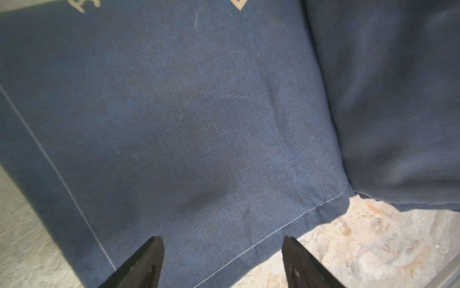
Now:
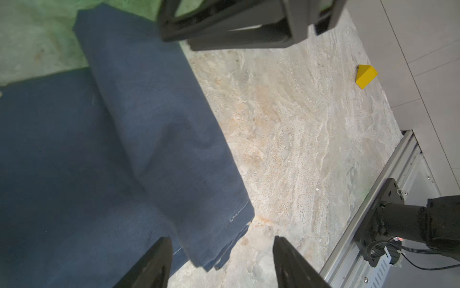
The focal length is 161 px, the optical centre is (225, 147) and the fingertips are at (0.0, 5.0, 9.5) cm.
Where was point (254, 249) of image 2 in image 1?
[357, 242]
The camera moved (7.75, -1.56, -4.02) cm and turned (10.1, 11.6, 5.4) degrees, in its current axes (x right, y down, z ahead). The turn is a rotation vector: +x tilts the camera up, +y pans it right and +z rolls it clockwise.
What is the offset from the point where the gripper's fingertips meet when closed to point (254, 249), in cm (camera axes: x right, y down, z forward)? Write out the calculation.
Match in image 1: (357, 242)
Lens distortion: small
Corrected for the turn = (357, 242) rotated by (-10.1, -11.6, -5.4) degrees = (329, 256)
Disparity in x = 329 − 254 = 75 px
Pixels from centre = 329 − 225 = 104 px
Depth = (focal length × move right − pixels from centre × move ahead) / disparity = (161 × 7.75 − 104 × (-4.02)) / 75 = (1247.75 − (-418.08)) / 75 = 1665.83 / 75 = 22.2 cm
Right of the camera ≈ 4.0 cm
Down from the camera ≈ 13.1 cm
Offset = (right, down, depth) − fingertips = (4.0, 13.1, 22.2) − (0.0, 5.0, 9.5) = (4.0, 8.1, 12.7) cm
Would closing now pinch that exact spot? no
